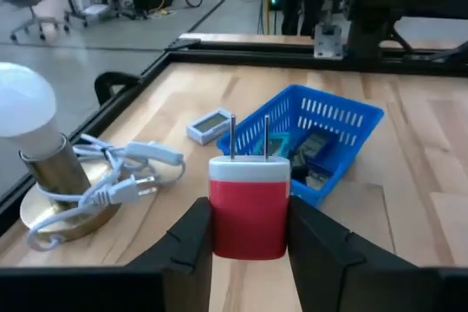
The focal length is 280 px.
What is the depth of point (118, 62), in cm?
285.0
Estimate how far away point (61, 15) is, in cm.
389.0
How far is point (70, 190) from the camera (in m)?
0.26
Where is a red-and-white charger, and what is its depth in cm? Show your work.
Position in the image: (248, 208)
Edges: (210, 187), (289, 187)
Span in pixels = 289 - 210 = 79 px
Physical span ~ 2.6 cm
Distance = focal length * physical span / span in pixels = 280 * 2.6 / 79 = 9.2 cm
